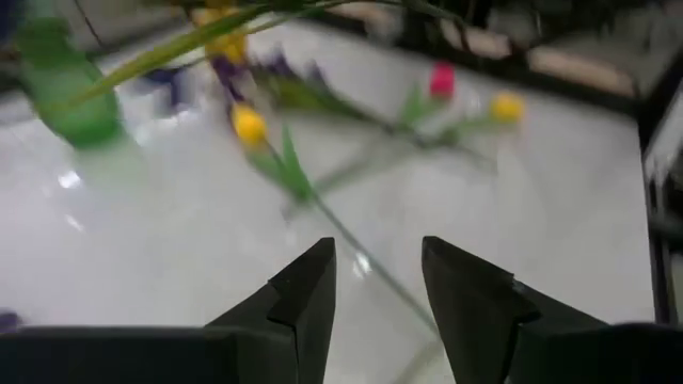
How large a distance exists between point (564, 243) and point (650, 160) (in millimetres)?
208

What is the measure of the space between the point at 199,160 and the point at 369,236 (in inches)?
8.06

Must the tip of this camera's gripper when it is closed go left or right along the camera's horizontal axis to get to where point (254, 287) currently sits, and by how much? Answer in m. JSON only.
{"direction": "left", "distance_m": 0.083}

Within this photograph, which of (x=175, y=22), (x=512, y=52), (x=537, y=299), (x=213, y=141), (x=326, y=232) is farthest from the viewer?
(x=175, y=22)

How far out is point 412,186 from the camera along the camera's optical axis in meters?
0.381

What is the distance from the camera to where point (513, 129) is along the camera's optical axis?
0.482 meters

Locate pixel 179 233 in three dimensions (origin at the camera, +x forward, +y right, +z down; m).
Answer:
(0.309, -0.147, 0.034)

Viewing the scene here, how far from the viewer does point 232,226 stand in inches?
12.57

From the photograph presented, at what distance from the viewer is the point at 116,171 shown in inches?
13.90

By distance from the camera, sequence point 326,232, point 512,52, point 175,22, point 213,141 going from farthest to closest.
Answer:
point 175,22
point 512,52
point 213,141
point 326,232

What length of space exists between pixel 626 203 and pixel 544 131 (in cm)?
14.0

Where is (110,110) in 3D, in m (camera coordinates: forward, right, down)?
(0.374, -0.255, -0.093)

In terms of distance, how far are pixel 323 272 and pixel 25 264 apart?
1.042 ft

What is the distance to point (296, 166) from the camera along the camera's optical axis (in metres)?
0.383

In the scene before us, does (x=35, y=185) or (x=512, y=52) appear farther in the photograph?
(x=512, y=52)

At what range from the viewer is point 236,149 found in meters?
0.395

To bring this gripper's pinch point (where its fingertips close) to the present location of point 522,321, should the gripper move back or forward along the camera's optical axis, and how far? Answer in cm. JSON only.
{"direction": "back", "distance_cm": 5.2}

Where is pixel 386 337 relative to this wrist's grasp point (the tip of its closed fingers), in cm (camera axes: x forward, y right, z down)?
(15.0, 2.2, 8.8)

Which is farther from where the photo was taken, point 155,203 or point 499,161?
point 499,161

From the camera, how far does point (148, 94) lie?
1.495 ft

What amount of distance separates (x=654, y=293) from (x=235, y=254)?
1.244 ft

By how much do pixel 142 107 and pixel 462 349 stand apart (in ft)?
1.567

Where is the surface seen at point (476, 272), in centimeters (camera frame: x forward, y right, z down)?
(7.7, 3.0, 1.7)

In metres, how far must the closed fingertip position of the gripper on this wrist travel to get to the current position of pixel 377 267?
0.200

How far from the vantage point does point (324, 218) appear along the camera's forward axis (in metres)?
0.337

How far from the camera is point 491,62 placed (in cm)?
54.5

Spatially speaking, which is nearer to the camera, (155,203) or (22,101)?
(155,203)
